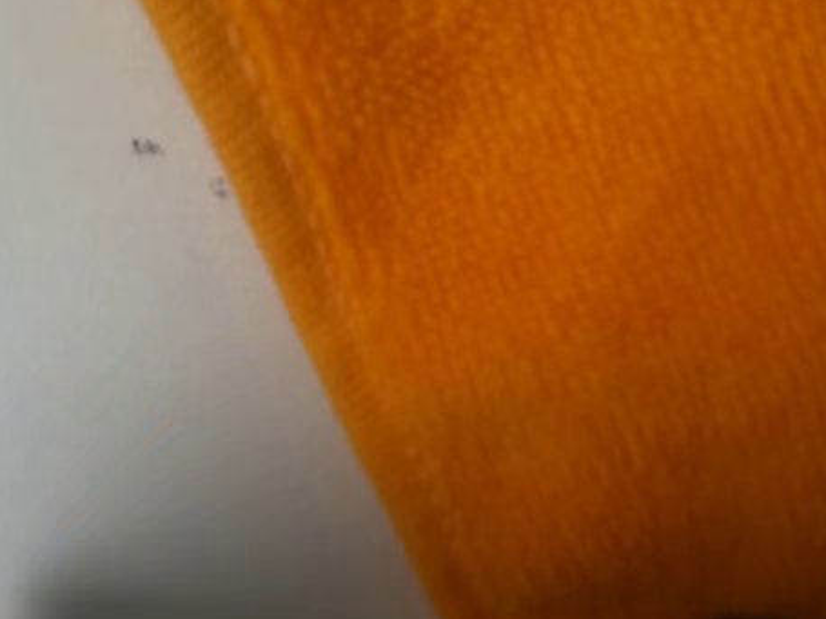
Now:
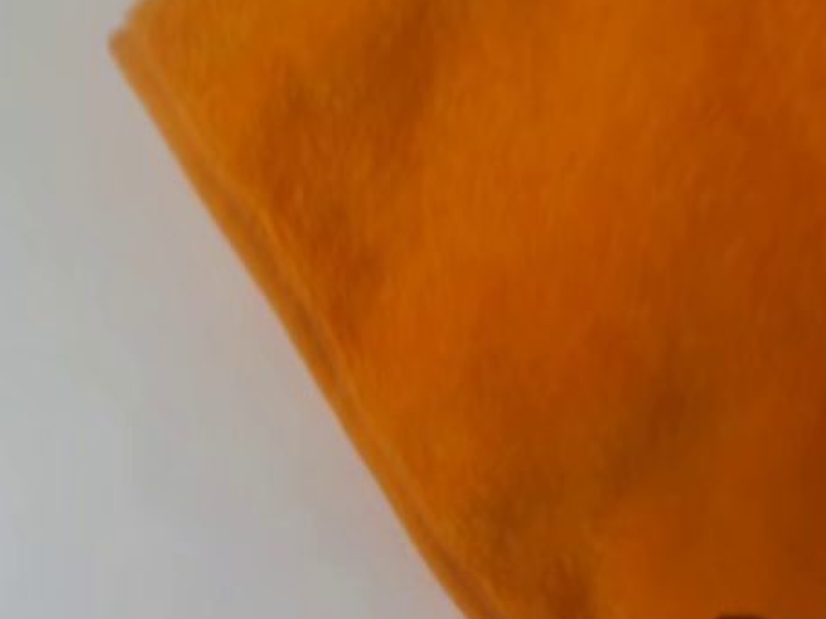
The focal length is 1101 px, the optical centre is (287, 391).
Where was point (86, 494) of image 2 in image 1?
out of view
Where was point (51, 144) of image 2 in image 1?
out of view
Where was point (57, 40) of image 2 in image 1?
out of view
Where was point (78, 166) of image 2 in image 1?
out of view
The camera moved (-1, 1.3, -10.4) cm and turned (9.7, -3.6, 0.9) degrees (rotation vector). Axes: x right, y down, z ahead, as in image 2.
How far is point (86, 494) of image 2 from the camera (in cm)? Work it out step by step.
Match in image 1: out of view, so can't triangulate
Depth by eye ≈ 22.7 cm
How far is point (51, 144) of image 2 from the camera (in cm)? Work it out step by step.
Match in image 1: out of view, so can't triangulate
Depth by eye ≈ 21.8 cm
